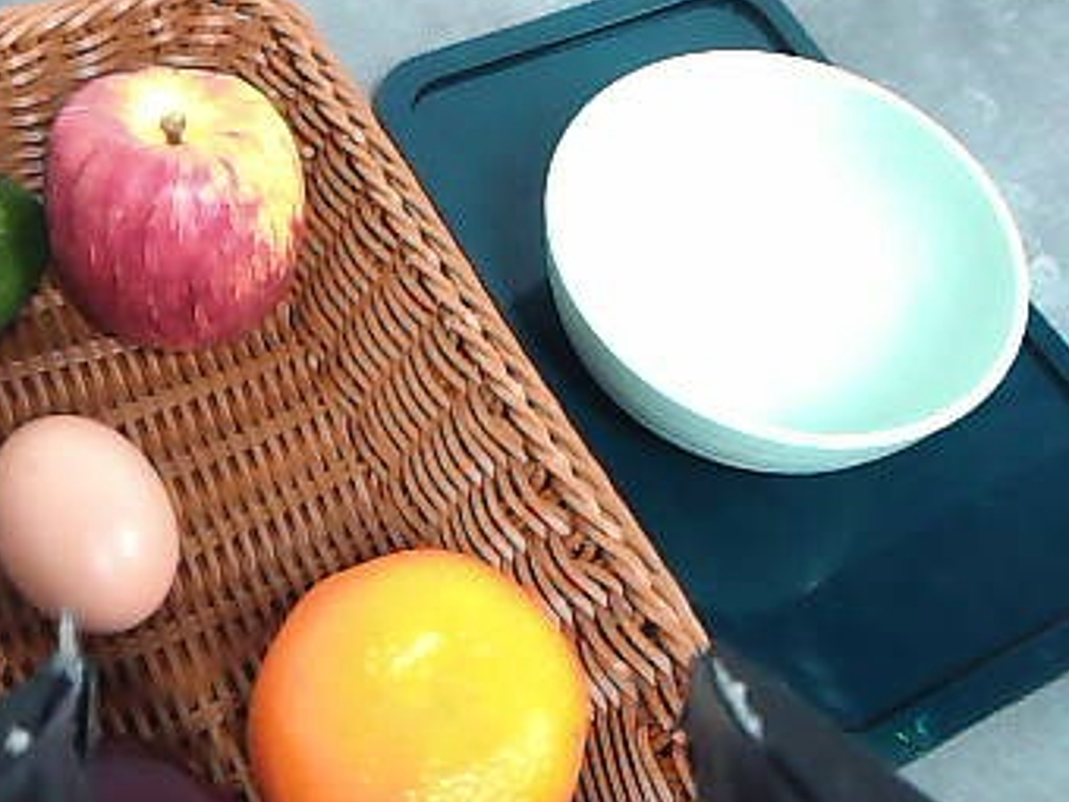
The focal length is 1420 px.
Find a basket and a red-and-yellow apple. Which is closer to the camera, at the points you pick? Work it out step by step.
Basket: pixel (382, 419), depth ≈ 40.1 cm
Red-and-yellow apple: pixel (171, 174), depth ≈ 36.2 cm
Compare the depths: 36.2 < 40.1
Closer to the camera: red-and-yellow apple
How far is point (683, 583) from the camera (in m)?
0.407
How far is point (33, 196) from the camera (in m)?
0.402
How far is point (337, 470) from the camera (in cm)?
40.3
